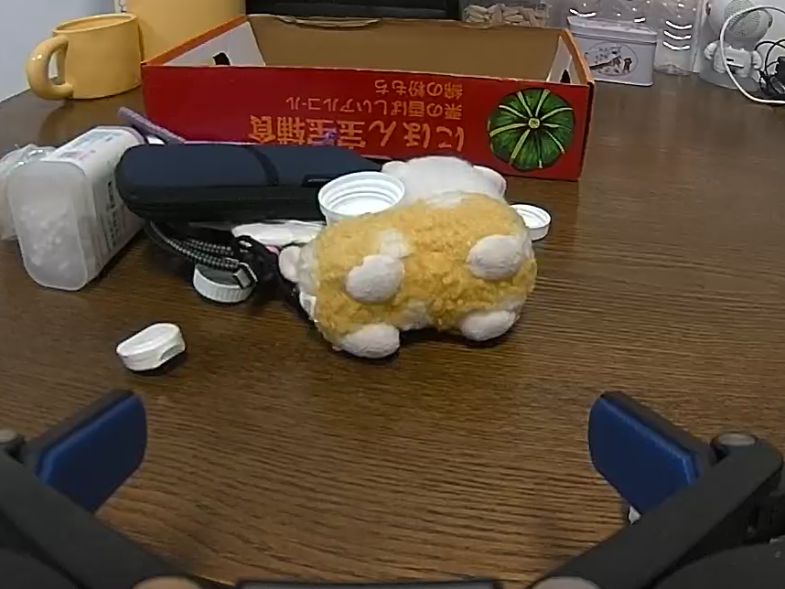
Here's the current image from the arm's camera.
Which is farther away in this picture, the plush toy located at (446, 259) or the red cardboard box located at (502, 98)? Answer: red cardboard box
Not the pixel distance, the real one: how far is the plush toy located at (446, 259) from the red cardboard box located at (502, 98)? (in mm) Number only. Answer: 199
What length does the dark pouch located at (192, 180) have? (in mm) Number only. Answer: 103
